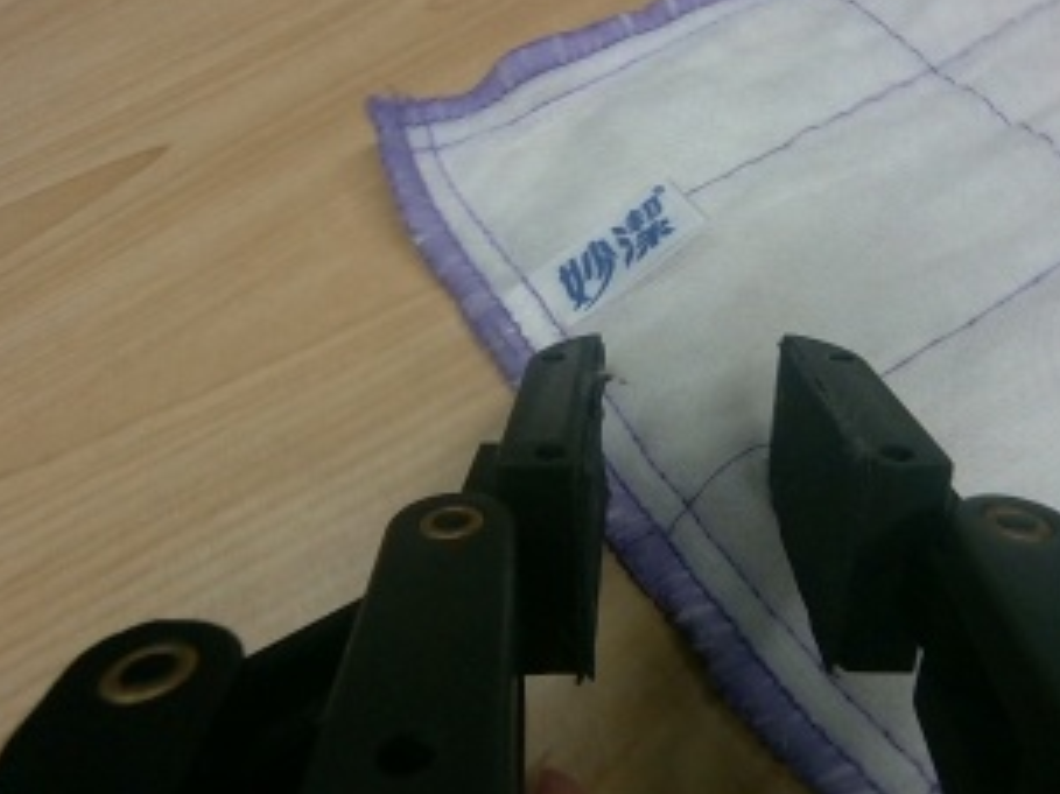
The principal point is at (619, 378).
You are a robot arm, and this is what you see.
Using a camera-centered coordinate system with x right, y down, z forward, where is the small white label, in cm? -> (0.0, -2.1, 13.1)
